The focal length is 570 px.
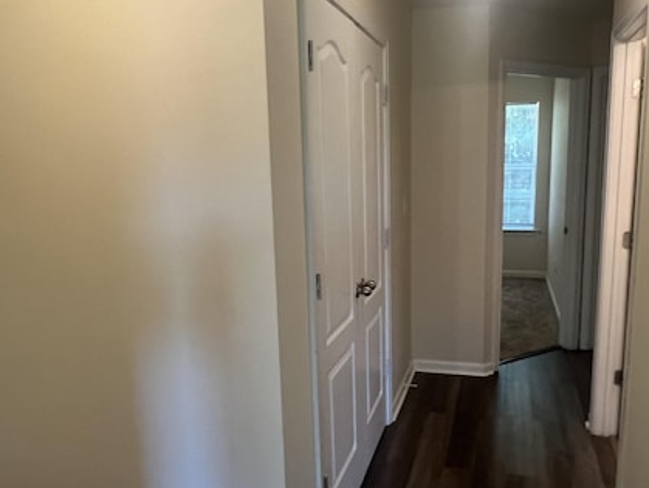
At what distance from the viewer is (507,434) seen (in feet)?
9.56

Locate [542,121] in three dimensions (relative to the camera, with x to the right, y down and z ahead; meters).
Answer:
(2.45, -1.37, 6.29)

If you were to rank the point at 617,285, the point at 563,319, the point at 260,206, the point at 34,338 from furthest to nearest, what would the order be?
1. the point at 563,319
2. the point at 617,285
3. the point at 34,338
4. the point at 260,206

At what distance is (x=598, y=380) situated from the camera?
2.77 meters

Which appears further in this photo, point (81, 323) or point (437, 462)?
point (437, 462)

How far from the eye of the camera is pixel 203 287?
1591mm

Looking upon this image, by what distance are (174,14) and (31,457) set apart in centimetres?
143

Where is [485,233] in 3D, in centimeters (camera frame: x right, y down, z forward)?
(100, -7, 350)

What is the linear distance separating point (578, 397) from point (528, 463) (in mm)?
865

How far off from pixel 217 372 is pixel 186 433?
23 cm

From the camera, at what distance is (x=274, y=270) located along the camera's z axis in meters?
1.52

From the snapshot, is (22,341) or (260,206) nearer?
(260,206)

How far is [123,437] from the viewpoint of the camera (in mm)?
1772

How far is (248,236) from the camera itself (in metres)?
1.52

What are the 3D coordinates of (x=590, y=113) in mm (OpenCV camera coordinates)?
(1756, -856, 3669)

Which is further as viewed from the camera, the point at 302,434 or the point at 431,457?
the point at 431,457

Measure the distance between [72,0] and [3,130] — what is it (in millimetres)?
424

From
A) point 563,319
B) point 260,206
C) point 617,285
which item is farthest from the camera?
point 563,319

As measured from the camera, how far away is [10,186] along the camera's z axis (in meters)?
1.75

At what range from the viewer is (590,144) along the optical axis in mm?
3709

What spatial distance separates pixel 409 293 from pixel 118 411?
2.22 m

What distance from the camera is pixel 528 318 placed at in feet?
16.4

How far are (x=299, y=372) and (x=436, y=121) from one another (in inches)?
88.0
